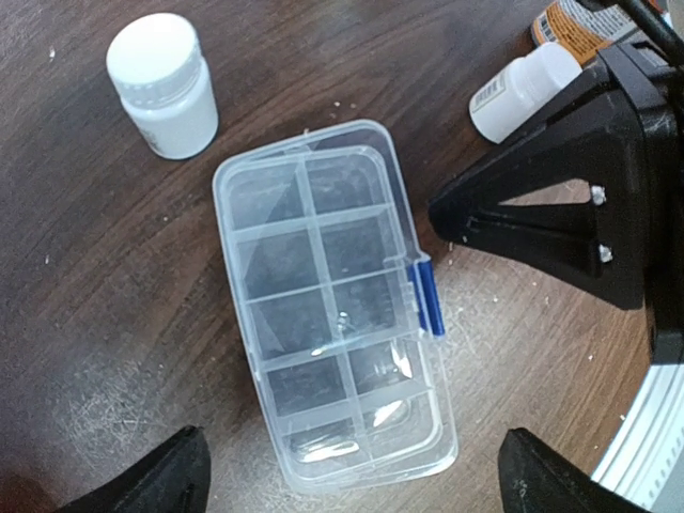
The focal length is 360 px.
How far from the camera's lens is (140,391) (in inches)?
4.92

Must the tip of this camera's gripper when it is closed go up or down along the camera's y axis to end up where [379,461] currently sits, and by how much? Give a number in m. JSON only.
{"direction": "down", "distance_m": 0.028}

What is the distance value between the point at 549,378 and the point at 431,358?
8.5cm

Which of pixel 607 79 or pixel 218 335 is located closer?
pixel 607 79

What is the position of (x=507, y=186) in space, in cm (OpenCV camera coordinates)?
(4.6, -2.4, 9.8)

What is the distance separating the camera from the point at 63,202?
122 millimetres

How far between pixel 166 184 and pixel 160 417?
9.7 cm

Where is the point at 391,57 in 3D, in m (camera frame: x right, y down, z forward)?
(0.021, -0.110, 0.167)

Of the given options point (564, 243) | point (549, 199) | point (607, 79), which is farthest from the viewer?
point (549, 199)

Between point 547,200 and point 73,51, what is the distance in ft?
0.901

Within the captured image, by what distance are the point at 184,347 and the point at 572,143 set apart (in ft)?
0.487

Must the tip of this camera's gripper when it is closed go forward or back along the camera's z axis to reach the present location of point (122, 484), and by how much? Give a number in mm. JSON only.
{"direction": "back", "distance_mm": 36}

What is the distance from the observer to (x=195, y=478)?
0.259 feet

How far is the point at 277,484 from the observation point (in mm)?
135

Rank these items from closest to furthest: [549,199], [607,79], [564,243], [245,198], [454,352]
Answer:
[607,79], [564,243], [245,198], [454,352], [549,199]

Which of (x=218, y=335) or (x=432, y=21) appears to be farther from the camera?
(x=432, y=21)

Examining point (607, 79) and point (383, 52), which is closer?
point (607, 79)

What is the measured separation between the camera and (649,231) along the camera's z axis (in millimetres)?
71

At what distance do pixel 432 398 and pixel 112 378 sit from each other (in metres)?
0.136

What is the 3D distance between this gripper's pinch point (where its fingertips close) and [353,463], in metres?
0.048

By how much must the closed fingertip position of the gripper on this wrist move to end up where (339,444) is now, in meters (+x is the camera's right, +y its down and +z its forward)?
(-0.006, 0.019, 0.042)

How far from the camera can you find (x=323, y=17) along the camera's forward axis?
0.160 m

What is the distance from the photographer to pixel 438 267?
0.161 meters

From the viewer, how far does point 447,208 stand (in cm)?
12.2

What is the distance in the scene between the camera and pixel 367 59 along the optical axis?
0.163 m

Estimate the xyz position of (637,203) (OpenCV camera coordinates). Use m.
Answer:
(0.070, -0.016, 0.068)

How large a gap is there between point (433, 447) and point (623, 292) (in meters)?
0.101
